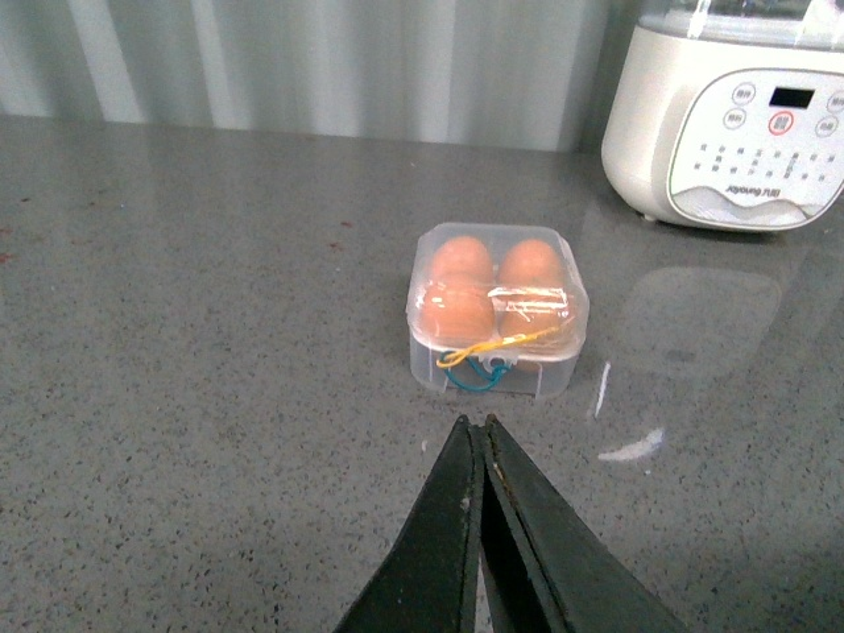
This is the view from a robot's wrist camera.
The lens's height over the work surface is twenty centimetres.
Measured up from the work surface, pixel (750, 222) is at three centimetres.
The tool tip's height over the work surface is thirteen centimetres.
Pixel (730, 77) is fourteen centimetres above the work surface.
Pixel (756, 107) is twelve centimetres above the work surface.
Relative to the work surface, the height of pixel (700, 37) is seventeen centimetres.
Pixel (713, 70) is fifteen centimetres above the work surface.
